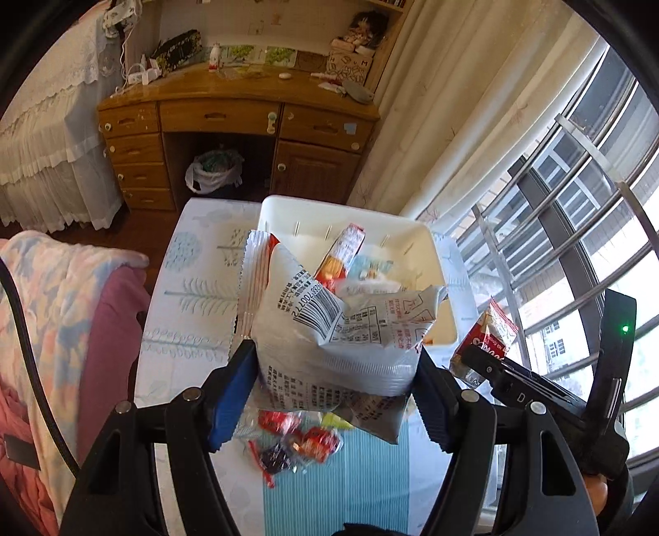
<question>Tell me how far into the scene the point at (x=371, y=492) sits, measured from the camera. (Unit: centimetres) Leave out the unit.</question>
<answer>28.1</answer>
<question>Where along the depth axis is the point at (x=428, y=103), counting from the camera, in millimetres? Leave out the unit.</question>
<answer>421</answer>
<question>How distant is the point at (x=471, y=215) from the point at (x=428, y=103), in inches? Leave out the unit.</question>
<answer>14.3</answer>
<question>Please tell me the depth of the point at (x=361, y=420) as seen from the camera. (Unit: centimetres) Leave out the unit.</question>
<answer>9.6</answer>
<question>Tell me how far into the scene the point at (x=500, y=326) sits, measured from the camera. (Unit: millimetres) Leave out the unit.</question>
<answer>191</answer>
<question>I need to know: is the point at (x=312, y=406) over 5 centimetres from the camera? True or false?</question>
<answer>true</answer>
